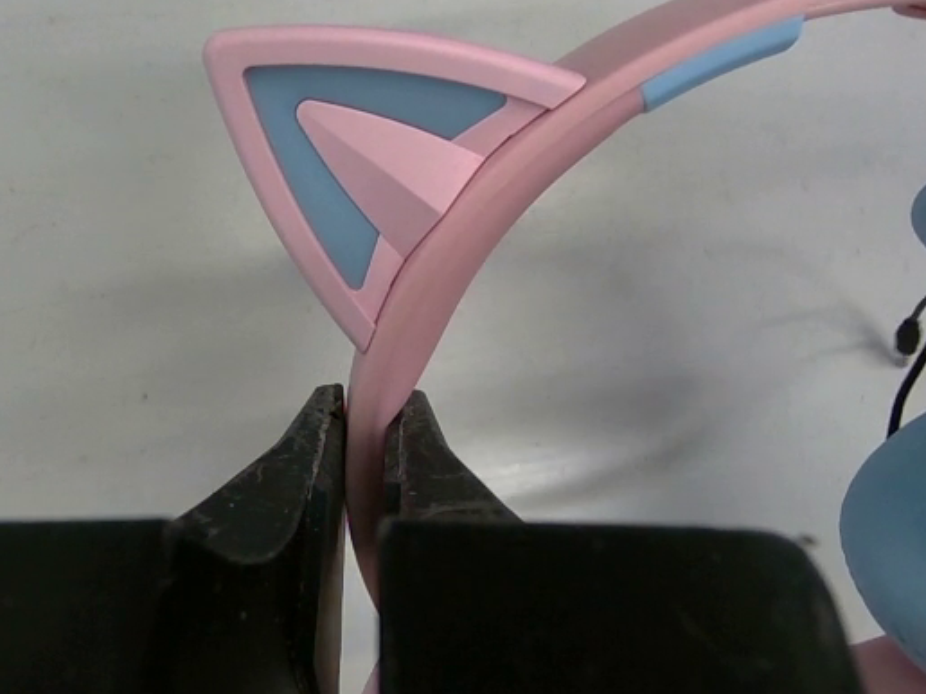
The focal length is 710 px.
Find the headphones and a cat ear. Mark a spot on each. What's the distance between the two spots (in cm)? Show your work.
Headphones: pixel (396, 150), depth ≈ 10.4 cm
Cat ear: pixel (360, 126), depth ≈ 10.3 cm
Offset in the image plane ≈ 0.6 cm
Depth offset = 10.4 - 10.3 = 0.1 cm
Total distance = √(offset in the image plane² + depth offset²) = √(0.6² + 0.1²) = 0.6 cm
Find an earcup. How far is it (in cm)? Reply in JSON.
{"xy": [910, 491], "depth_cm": 16.2}
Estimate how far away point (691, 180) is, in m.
0.281
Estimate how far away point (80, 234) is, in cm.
24.8
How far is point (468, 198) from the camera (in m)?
0.106
